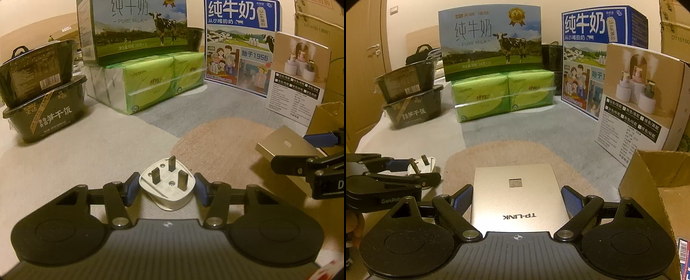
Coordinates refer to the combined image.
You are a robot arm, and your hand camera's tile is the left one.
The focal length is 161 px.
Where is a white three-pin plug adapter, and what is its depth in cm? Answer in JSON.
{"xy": [167, 185], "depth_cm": 13.5}
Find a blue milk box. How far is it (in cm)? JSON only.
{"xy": [240, 45], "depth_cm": 34.5}
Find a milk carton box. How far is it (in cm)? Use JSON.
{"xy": [137, 27], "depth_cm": 28.3}
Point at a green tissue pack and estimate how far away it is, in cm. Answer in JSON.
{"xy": [150, 81], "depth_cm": 29.0}
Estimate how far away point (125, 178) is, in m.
0.173
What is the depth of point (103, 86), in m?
0.312
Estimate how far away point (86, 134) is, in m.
0.251
